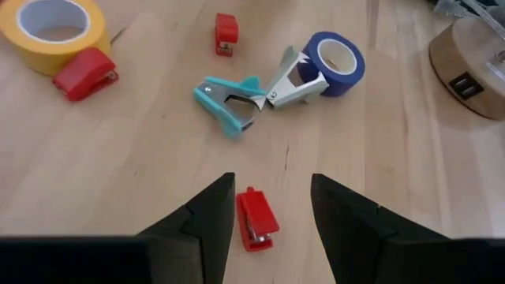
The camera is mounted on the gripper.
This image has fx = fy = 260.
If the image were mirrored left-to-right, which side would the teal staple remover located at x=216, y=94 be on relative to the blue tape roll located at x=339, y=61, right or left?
right
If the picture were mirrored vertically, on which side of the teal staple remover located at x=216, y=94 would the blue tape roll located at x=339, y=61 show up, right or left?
right
